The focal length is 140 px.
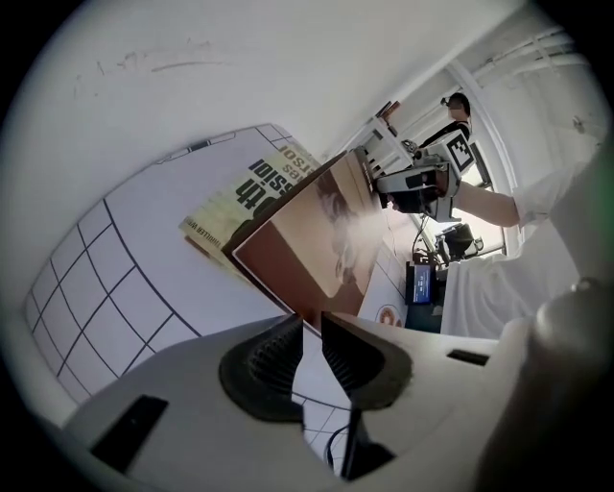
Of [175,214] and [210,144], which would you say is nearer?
[175,214]

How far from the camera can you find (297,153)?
0.796ft

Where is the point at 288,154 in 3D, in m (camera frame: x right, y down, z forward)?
(-0.035, -0.157, 0.228)

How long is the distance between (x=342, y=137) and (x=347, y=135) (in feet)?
0.428

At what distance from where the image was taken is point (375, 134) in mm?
1147

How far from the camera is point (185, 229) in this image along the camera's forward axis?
0.383 feet

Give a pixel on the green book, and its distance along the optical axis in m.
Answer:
[240, 197], 0.158 m

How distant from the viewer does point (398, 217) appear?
2.212 metres

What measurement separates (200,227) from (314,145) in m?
0.761

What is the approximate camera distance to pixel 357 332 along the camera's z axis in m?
0.070

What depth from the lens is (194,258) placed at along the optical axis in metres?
0.141

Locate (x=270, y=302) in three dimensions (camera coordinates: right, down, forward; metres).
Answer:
(-0.049, 0.074, 0.174)

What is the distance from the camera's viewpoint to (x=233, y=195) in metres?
0.154

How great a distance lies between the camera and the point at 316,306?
4.26 inches

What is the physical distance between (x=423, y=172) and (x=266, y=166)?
24.4 cm

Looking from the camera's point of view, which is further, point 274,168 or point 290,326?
point 274,168

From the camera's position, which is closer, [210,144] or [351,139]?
[210,144]

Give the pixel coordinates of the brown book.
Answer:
(330,236)

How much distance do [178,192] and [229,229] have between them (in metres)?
0.101
